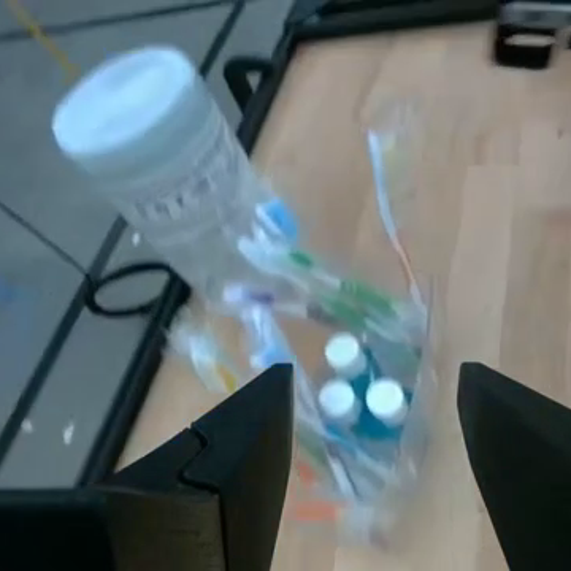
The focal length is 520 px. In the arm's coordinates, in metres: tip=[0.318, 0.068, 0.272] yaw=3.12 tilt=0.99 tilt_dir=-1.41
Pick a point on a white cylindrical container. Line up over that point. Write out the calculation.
White cylindrical container: pixel (140, 127)
Spot straight below the gripper: (460, 559)
Offset right in the image: about -0.147 m
Offset up in the image: about 0.218 m
Image right, in the arm's axes = (cos(yaw), sin(yaw)) = (cos(3.12), sin(3.12)) = (-1.000, 0.022)
Image up, in the arm's axes = (-sin(yaw), cos(yaw)) = (-0.022, -1.000)
Move = offset right * image right + offset up * image up = -0.147 * (-1.000, 0.022) + 0.218 * (-0.022, -1.000) = (0.142, -0.221) m
New position = tip + move = (0.318, 0.068) + (0.142, -0.221) = (0.460, -0.153) m
Distance to move = sqrt(0.142^2 + (-0.221)^2) = 0.263 m
Lined up before the move (within 0.02 m)? 0.263 >= 0.02, so no
